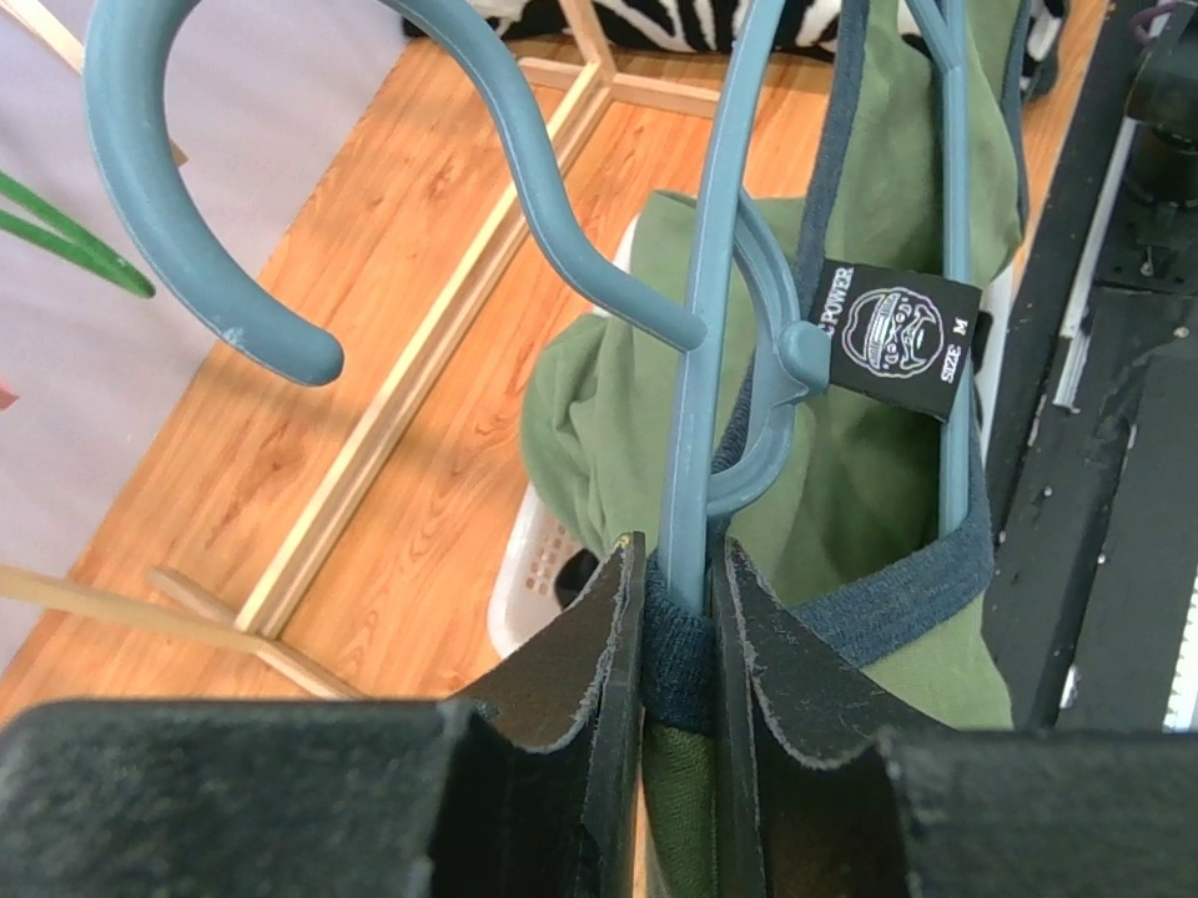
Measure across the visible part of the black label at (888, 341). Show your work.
Physical size: about 3.2 cm
Endpoints: (873, 397), (908, 272)
Size in pixels = sqrt((908 - 873)^2 + (397 - 272)^2) = 130 px
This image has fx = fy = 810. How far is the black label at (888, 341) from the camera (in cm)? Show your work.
Depth = focal length * physical size / size in pixels = 810 * 3.2 / 130 = 19.9 cm
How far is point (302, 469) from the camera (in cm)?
71.1
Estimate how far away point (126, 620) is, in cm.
52.3
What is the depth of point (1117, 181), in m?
0.623
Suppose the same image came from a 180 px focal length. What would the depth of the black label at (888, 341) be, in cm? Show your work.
Depth = focal length * physical size / size in pixels = 180 * 3.2 / 130 = 4.4 cm
